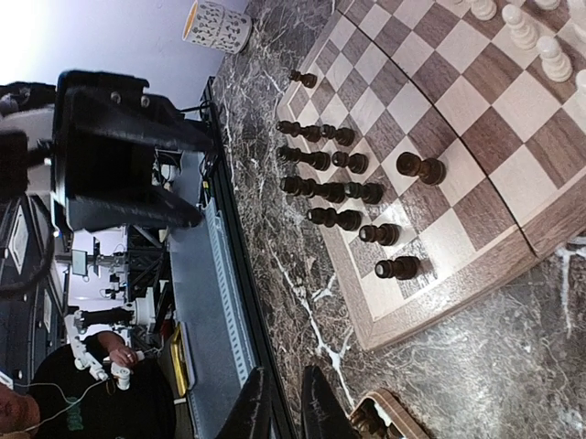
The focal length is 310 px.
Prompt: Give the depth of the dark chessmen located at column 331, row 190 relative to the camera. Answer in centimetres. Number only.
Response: 24.6

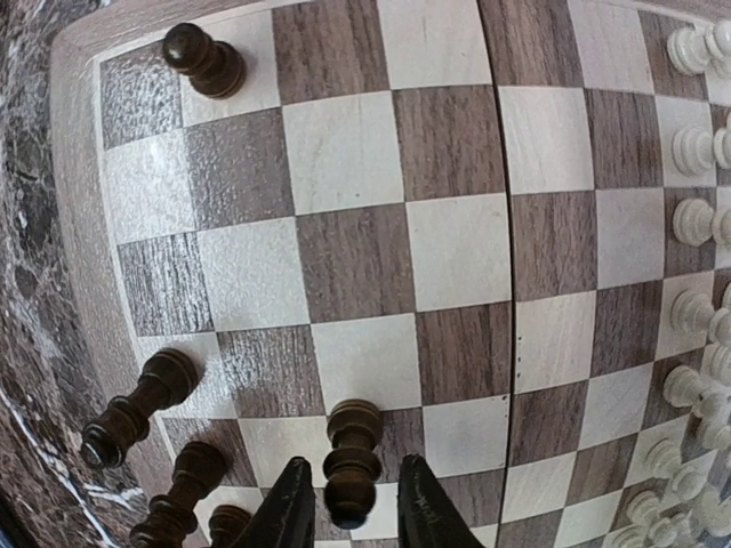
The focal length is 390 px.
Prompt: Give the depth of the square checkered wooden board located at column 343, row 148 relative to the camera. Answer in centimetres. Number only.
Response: 10.0

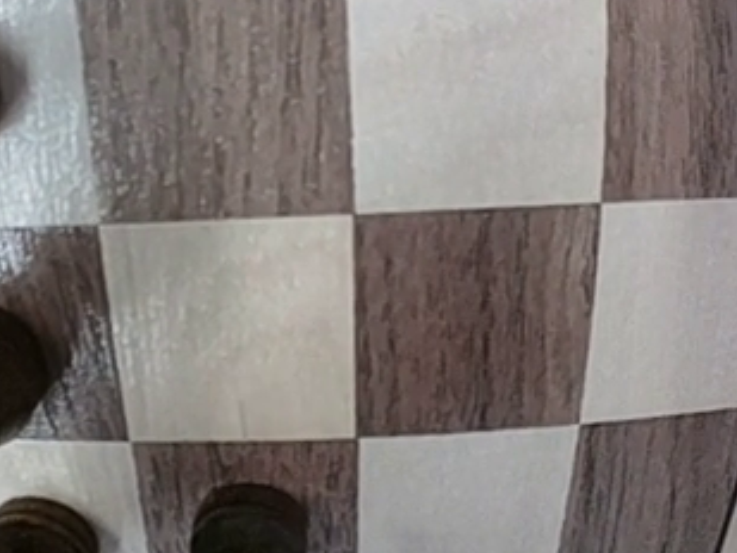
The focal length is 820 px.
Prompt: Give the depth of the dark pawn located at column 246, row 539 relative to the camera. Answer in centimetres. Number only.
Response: 10.2

